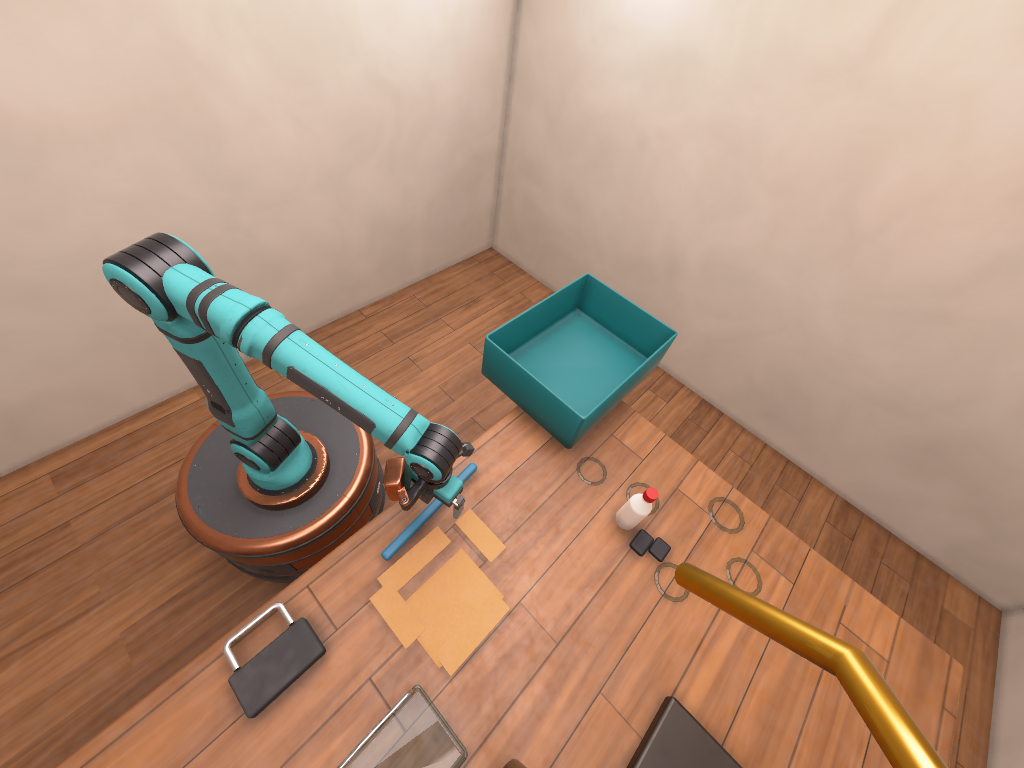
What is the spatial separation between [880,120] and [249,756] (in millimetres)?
2280

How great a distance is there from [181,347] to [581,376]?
3.242 feet

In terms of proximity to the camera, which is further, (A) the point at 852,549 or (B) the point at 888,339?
(A) the point at 852,549

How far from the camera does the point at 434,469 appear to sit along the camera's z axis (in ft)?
2.311

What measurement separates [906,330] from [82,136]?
9.293 ft

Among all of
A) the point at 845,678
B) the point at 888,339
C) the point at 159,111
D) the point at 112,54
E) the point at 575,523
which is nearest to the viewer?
the point at 845,678

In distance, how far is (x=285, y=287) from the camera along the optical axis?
1.981m

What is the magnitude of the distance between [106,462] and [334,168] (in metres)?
1.569

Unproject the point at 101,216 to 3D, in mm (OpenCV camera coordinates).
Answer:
(-1354, -553, 1339)

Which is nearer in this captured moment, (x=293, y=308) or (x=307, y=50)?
(x=307, y=50)

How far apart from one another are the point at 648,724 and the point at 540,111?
98.01 inches

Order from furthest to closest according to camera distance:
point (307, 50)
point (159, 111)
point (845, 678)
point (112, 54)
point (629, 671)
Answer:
point (307, 50)
point (159, 111)
point (112, 54)
point (629, 671)
point (845, 678)

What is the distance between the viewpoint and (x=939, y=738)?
82.3 cm

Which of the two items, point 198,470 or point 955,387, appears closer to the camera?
point 198,470

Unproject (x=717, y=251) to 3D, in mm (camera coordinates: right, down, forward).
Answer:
(947, -611, 1871)

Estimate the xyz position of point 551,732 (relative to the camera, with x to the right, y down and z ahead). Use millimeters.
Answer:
(73, 643, 748)

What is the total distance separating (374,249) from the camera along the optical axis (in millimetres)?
2225

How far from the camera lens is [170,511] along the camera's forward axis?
63.32 inches

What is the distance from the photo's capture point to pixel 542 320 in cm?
132.0

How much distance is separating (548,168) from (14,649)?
290.7cm

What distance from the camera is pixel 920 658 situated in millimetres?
911

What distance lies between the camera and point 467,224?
2638 millimetres

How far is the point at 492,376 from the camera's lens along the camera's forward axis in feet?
3.925
